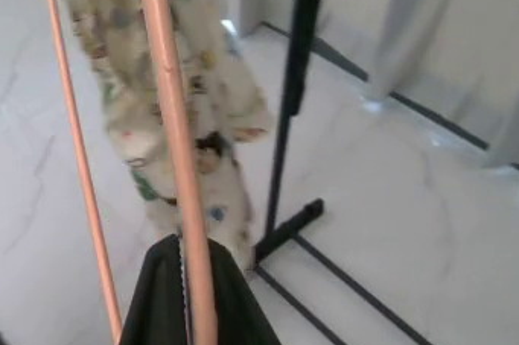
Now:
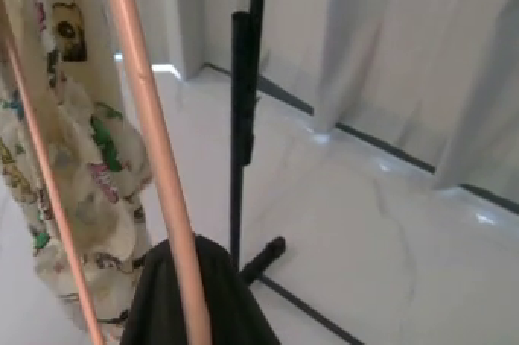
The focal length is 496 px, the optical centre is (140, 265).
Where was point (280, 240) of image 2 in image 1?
[319, 203]
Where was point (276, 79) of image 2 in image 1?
[333, 43]
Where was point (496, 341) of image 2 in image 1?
out of view
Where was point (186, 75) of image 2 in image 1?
[242, 32]
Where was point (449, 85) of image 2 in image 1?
[516, 58]
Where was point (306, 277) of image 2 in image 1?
[342, 241]
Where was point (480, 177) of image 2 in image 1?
out of view
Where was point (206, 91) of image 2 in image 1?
[260, 50]
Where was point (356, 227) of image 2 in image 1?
[398, 197]
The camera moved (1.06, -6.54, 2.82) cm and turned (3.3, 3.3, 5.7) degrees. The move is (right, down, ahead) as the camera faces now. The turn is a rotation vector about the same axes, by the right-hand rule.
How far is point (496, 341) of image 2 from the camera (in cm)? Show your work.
Match in image 1: out of view, so can't triangulate
Depth by eye ≈ 113.4 cm
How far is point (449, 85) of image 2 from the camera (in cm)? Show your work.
Match in image 1: (516, 58)
Lens distortion: too large to triangulate
Depth by eye ≈ 124.9 cm
